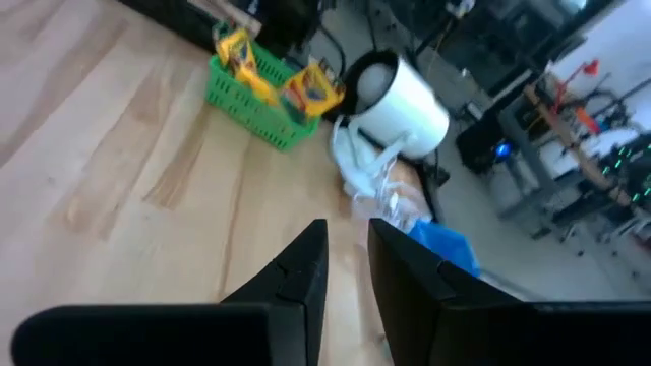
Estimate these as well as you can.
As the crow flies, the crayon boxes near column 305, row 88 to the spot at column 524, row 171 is 3402 mm.
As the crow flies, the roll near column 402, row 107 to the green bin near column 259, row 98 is 184 mm.
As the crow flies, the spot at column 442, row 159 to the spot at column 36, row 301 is 3287 mm.
